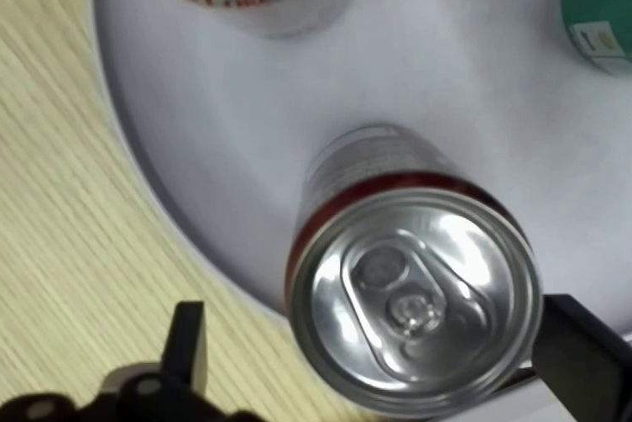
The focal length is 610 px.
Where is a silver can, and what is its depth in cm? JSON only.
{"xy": [412, 270], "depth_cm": 13.2}
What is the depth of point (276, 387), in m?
0.260
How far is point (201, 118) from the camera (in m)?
0.227
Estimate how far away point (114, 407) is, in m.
0.111
